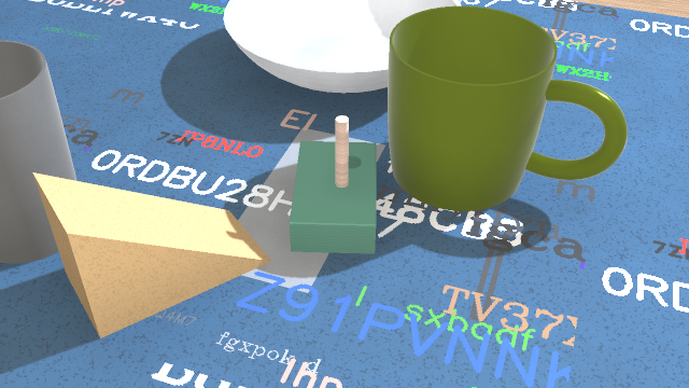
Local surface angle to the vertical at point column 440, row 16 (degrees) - 0°
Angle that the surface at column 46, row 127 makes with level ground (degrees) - 89°
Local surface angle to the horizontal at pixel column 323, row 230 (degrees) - 89°
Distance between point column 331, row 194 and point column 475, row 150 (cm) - 6.9cm
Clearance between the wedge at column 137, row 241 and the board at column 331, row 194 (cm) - 1.0cm
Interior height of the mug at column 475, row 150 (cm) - 6.6cm
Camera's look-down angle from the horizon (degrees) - 40°
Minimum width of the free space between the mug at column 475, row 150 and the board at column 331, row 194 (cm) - 0.7cm
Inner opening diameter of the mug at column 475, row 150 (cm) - 7.4cm
